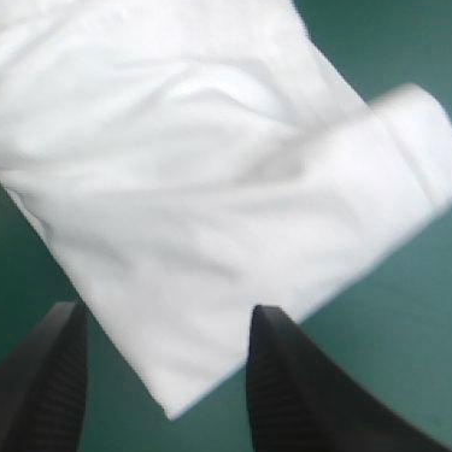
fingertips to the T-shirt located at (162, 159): 16.9cm
